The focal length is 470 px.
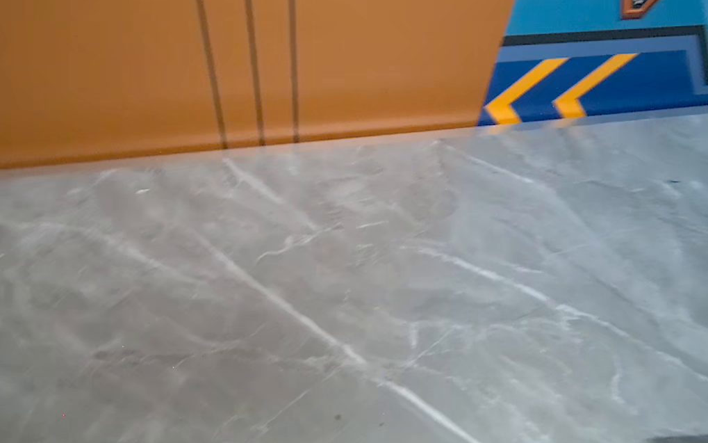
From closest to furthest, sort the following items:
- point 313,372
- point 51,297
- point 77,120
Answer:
point 313,372 < point 51,297 < point 77,120

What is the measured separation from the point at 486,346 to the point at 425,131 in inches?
10.22

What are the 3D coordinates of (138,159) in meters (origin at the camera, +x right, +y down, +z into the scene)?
(-0.199, -0.052, 0.435)

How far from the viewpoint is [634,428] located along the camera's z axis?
12.05 inches

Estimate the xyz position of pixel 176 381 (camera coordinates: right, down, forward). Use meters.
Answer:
(-0.119, 0.100, 0.305)

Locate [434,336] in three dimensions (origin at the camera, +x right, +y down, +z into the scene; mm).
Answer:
(59, 80, 339)

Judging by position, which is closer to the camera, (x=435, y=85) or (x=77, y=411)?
(x=77, y=411)

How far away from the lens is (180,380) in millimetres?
306

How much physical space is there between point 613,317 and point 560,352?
5.9cm

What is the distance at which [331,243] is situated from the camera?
0.388 m

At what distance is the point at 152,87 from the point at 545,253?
367 millimetres

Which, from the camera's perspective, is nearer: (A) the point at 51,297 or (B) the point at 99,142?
(A) the point at 51,297

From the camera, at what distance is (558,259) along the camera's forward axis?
0.393 metres

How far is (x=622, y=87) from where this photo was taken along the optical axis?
1.782 ft

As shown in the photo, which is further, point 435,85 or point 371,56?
point 435,85

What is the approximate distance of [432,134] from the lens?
488 millimetres

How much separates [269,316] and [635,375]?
0.875 feet

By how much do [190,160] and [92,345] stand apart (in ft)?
0.599

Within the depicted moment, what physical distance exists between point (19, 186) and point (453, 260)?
37.5 centimetres

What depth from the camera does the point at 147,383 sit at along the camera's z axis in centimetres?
30.3

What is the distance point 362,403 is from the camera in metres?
0.303

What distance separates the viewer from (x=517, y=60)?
0.486 m

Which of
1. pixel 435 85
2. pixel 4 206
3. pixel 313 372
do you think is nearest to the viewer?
pixel 313 372
